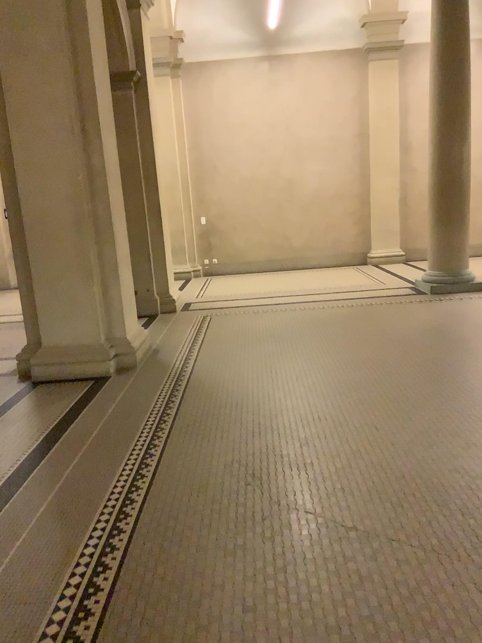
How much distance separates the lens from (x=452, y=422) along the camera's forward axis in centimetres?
322

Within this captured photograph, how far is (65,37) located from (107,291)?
2140 mm

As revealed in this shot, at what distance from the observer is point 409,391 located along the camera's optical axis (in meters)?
3.76

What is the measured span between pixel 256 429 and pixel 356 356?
5.38 ft

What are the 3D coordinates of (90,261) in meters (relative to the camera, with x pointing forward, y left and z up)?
(4.80, 1.34, 0.48)

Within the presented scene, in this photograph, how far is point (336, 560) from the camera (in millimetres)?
2070

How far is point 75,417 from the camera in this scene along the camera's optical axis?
3.77 meters

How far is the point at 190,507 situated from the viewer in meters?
2.52

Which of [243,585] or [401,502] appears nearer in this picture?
[243,585]

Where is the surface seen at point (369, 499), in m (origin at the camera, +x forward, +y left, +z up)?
(2.47, -0.60, -0.86)

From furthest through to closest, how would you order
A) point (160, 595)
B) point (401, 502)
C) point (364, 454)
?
point (364, 454), point (401, 502), point (160, 595)

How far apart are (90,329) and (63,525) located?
2.61 meters

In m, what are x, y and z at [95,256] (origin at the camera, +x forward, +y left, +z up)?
(4.81, 1.30, 0.52)

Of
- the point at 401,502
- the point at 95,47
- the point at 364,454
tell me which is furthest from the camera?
the point at 95,47

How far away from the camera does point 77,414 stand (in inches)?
150

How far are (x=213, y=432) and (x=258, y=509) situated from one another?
0.94 metres

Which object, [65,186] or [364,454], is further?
[65,186]

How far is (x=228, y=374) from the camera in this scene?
4438mm

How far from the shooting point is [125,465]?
2.98 metres

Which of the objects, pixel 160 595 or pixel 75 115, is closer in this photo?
pixel 160 595

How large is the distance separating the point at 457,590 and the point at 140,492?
1.50 m

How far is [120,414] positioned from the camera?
3744mm

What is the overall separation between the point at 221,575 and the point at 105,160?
12.2ft
